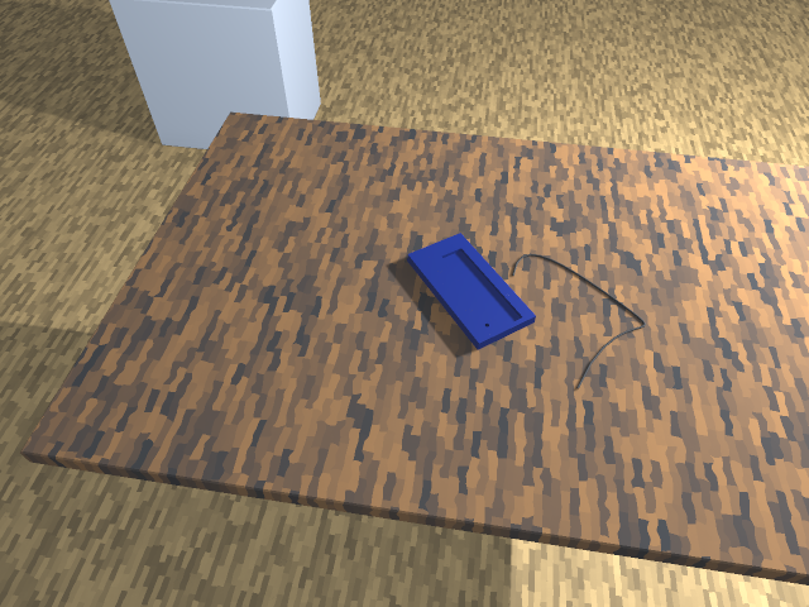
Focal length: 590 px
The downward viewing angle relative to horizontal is 50°.
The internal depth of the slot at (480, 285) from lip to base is 0.2 inches.
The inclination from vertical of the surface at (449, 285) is 90°.
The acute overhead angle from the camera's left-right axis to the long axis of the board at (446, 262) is 60°.
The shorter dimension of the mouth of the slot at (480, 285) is 1.4 inches.
